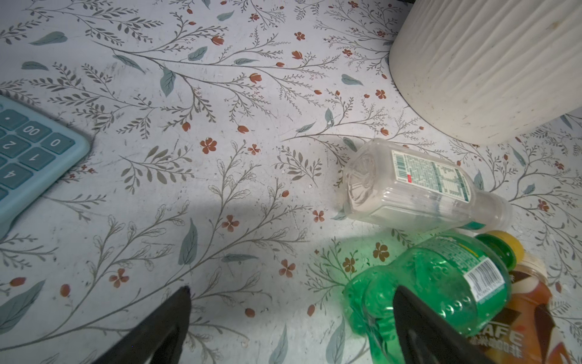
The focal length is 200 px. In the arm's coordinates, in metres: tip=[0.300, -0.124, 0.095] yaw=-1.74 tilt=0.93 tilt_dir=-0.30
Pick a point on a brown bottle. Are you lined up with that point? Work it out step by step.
Brown bottle: at (529, 302)
Where the gripper would land, going straight down: (272, 296)
Offset right in the image ~ 0.202 m
Offset up in the image ~ -0.006 m
Image right, in the arm's axes = (cos(yaw), sin(yaw)) = (cos(-1.74), sin(-1.74)) = (-0.168, -0.986)
Image up, in the arm's axes = (-sin(yaw), cos(yaw)) = (0.986, -0.168)
Move = offset right * image right + offset up * image up = 0.202 * (-0.168, -0.986) + (-0.006) * (0.986, -0.168) = (-0.040, -0.198) m
Target = tip + move = (0.300, -0.124) + (-0.040, -0.198) = (0.260, -0.322) m
Distance to move = sqrt((-0.040)**2 + (-0.198)**2) = 0.202 m
Lined up (within 0.02 m)? 0.202 >= 0.02, so no
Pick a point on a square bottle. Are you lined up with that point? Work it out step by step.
Square bottle: at (419, 188)
Where the gripper would land, going straight down: (272, 296)
Offset right in the image ~ 0.102 m
Offset up in the image ~ 0.067 m
Image right, in the arm's axes = (cos(yaw), sin(yaw)) = (cos(-1.74), sin(-1.74)) = (-0.168, -0.986)
Image up, in the arm's axes = (-sin(yaw), cos(yaw)) = (0.986, -0.168)
Move = offset right * image right + offset up * image up = 0.102 * (-0.168, -0.986) + 0.067 * (0.986, -0.168) = (0.049, -0.112) m
Target = tip + move = (0.300, -0.124) + (0.049, -0.112) = (0.349, -0.236) m
Distance to move = sqrt(0.049**2 + (-0.112)**2) = 0.122 m
Lined up (within 0.02 m)? 0.122 >= 0.02, so no
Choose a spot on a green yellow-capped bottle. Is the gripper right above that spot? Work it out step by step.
Green yellow-capped bottle: at (434, 284)
Where the gripper would land, going straight down: (272, 296)
Offset right in the image ~ 0.102 m
Offset up in the image ~ 0.006 m
Image right, in the arm's axes = (cos(yaw), sin(yaw)) = (cos(-1.74), sin(-1.74)) = (-0.168, -0.986)
Image up, in the arm's axes = (-sin(yaw), cos(yaw)) = (0.986, -0.168)
Move = offset right * image right + offset up * image up = 0.102 * (-0.168, -0.986) + 0.006 * (0.986, -0.168) = (-0.011, -0.102) m
Target = tip + move = (0.300, -0.124) + (-0.011, -0.102) = (0.289, -0.226) m
Distance to move = sqrt((-0.011)**2 + (-0.102)**2) = 0.103 m
Lined up (within 0.02 m)? 0.103 >= 0.02, so no
